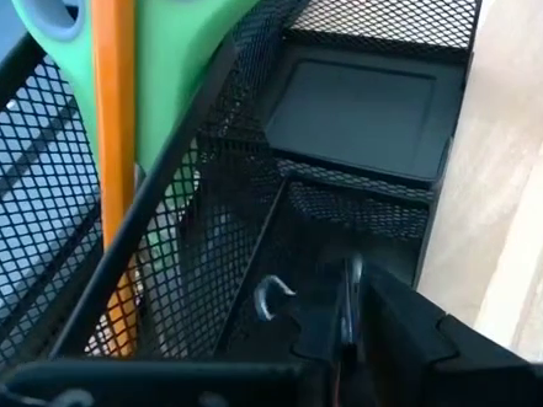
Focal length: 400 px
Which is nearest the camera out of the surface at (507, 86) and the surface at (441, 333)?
The surface at (441, 333).
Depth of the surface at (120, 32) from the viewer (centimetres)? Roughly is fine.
9 cm.
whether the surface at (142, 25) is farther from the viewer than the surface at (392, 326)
Yes.
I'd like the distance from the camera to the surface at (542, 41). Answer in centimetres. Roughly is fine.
19 cm.
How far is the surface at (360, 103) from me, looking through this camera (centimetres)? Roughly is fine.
20 cm.
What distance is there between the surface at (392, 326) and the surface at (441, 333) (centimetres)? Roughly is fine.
1 cm.
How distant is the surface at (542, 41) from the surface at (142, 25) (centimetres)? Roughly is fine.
20 cm.
